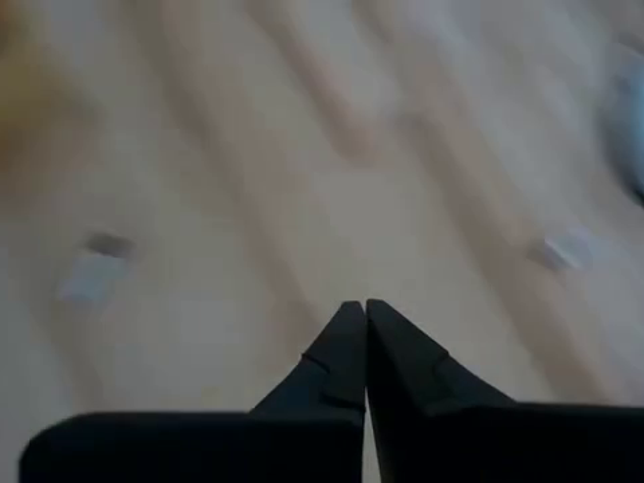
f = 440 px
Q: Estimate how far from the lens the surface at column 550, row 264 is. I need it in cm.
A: 29.4 cm.
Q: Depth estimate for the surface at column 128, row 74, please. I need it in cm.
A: 28.8 cm.
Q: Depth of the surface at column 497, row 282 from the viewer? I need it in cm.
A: 28.6 cm.
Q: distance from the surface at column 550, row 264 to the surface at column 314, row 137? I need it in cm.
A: 18.0 cm.
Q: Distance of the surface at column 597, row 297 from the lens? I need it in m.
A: 0.293 m.
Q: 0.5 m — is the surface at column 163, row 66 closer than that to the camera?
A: Yes.
